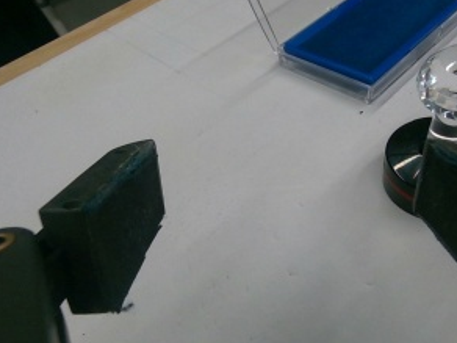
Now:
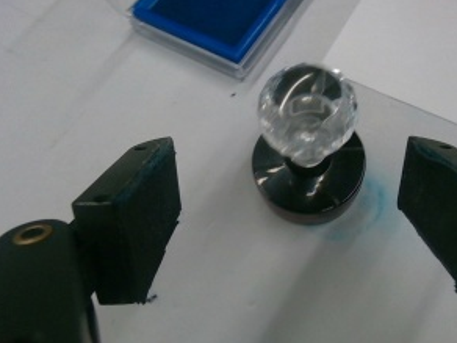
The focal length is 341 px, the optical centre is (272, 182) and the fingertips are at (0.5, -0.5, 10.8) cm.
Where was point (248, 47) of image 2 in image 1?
[381, 74]
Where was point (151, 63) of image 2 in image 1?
[289, 86]
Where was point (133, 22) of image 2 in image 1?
[282, 55]
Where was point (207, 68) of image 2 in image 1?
[339, 92]
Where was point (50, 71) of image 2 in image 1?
[206, 86]
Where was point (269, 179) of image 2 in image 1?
[405, 166]
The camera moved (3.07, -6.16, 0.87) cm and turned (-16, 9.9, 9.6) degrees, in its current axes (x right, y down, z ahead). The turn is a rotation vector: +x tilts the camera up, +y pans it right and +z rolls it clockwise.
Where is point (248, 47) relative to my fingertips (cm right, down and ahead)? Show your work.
Same point in image 1: (381, 74)
Lens distortion: small
Without the rotation = (381, 74) rotated by (16, -9.9, -9.6) degrees = (300, -52)
Parallax in y = -52 - 47 = -99 px
Pixels from centre = -52 - 182 = -234 px
Depth = (focal length * move down - pixels from centre * move ahead) / parallax = (341 * (-6.16) - (-234) * 0.87) / (-99) = (-2100.56 - (-203.58)) / (-99) = -1896.98 / (-99) = 19.2 cm
Right of the camera = (x - centre x) * depth / focal length = (248 - 272) * 19.2 / 341 = -1.4 cm
Down from the camera = (y - centre y) * depth / focal length = (47 - 182) * 19.2 / 341 = -7.6 cm
Offset = (right, down, depth) - fingertips = (-1.4, -7.6, 19.2) - (0.5, -0.5, 10.8) = (-1.9, -7.1, 8.4) cm
Is that point where the fingertips would close? no
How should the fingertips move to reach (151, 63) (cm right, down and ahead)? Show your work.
Same point in image 1: (289, 86)
Lens distortion: small
Without the rotation = (289, 86) rotated by (16, -9.9, -9.6) degrees = (201, -27)
Parallax in y = -27 - 63 = -90 px
Pixels from centre = -27 - 182 = -209 px
Depth = (focal length * move down - pixels from centre * move ahead) / parallax = (341 * (-6.16) - (-209) * 0.87) / (-90) = (-2100.56 - (-181.83)) / (-90) = -1918.73 / (-90) = 21.3 cm
Right of the camera ~ -7.7 cm
Down from the camera ~ -7.5 cm
Offset = (right, down, depth) - fingertips = (-7.7, -7.5, 21.3) - (0.5, -0.5, 10.8) = (-8.2, -7.0, 10.5) cm
Is that point where the fingertips would close? no
